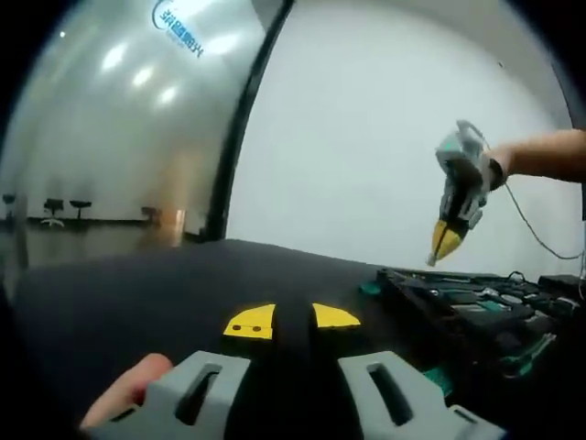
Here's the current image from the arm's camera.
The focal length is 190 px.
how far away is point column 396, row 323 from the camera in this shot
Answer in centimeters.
18.7 centimeters
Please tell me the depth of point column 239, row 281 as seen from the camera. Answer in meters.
0.263 meters
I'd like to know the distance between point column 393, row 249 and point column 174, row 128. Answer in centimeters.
75.0 centimeters
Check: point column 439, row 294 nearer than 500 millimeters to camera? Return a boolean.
True
